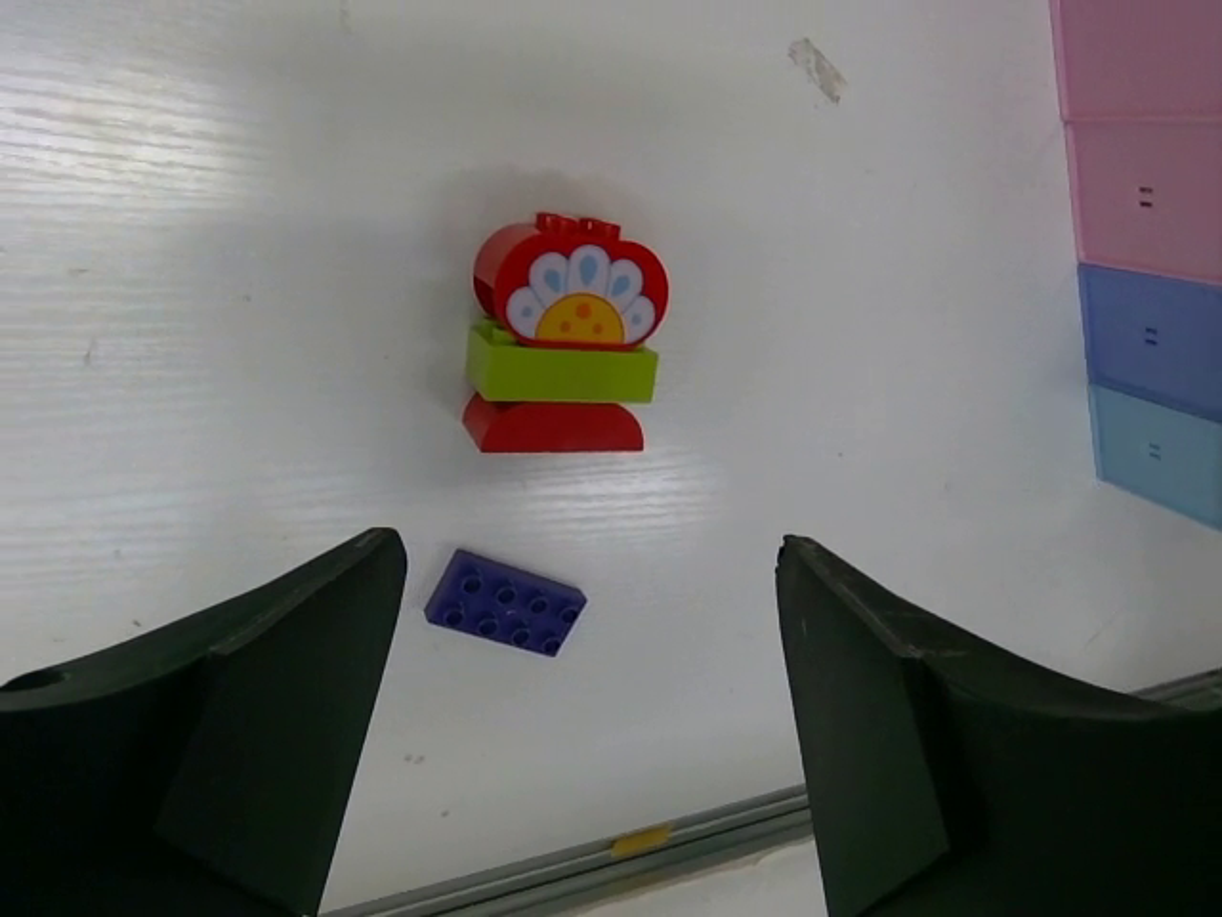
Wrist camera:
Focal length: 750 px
Q: Suppose the image is rotated 180 degrees. Which of the purple brick at (489, 600) or the lime green lego at (506, 371) would end up nearer the bottom edge?
A: the lime green lego
Q: If the gripper is at the image centre, which way, left or right, must it move in the image to reach the pink box at (1148, 180)?
A: right
